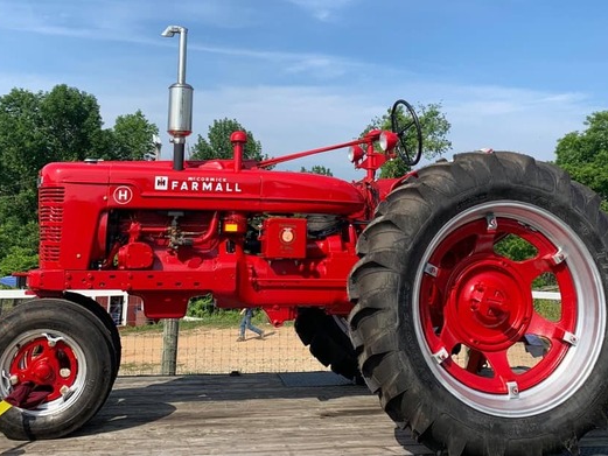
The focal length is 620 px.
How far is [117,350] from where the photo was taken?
3368 mm

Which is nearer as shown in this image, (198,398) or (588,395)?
(588,395)

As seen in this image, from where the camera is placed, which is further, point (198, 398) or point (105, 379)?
point (198, 398)

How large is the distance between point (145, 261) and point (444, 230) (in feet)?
5.32

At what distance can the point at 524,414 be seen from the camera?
9.22 ft

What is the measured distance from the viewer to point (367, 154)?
4.06m

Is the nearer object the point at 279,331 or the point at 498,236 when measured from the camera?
the point at 498,236

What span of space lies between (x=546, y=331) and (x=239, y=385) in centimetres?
213

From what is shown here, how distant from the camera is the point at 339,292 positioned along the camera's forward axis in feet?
11.6

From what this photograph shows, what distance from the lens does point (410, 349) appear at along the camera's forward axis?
270cm

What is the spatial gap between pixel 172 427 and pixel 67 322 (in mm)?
767

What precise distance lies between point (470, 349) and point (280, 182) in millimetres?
1395

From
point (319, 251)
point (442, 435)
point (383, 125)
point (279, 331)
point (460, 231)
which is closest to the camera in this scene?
point (442, 435)

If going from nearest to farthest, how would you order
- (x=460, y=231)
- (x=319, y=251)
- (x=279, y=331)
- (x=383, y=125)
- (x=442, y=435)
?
(x=442, y=435), (x=460, y=231), (x=319, y=251), (x=279, y=331), (x=383, y=125)

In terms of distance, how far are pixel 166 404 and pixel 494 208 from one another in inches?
87.6

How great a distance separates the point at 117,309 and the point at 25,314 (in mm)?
13776

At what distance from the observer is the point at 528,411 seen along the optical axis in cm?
284

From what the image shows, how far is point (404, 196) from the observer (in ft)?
9.44

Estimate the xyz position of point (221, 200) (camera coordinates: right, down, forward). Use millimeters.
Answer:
(-467, -158, 3477)

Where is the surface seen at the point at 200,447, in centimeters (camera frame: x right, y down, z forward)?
(-48, 102, 286)

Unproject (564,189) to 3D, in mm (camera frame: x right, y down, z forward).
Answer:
(1250, -185, 2972)

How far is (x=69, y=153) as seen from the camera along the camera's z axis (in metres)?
33.7

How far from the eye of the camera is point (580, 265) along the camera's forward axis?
304cm
